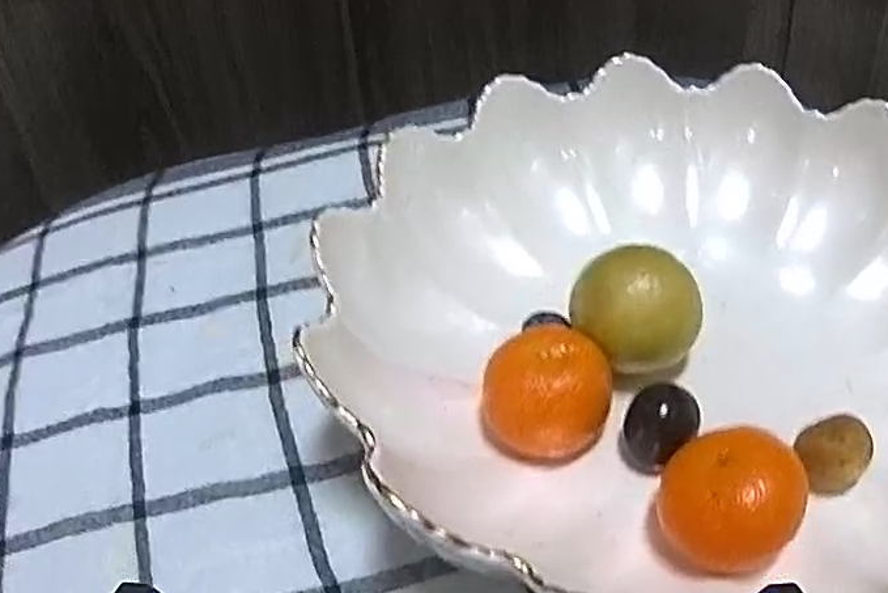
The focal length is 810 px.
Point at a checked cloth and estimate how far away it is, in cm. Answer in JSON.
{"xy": [156, 403], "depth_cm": 31.7}
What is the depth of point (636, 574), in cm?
24.0
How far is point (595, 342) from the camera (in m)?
0.275
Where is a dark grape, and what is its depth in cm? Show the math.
Location: (658, 423)
Edges: (622, 457), (688, 392)
Span in the image = sqrt((688 - 622)**2 + (457 - 392)**2) = 93 px
Real span ~ 3.2 cm
Depth = focal length * real span / span in the image = 810 * 3.2 / 93 = 27.9 cm
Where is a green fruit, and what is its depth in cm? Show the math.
Location: (632, 304)
Edges: (598, 255), (682, 364)
Span in the image = sqrt((682 - 598)**2 + (364 - 255)**2) = 138 px
Real span ~ 5.0 cm
Depth = focal length * real span / span in the image = 810 * 5.0 / 138 = 29.3 cm
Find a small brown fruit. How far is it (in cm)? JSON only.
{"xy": [836, 456], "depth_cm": 24.5}
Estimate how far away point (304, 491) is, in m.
0.285
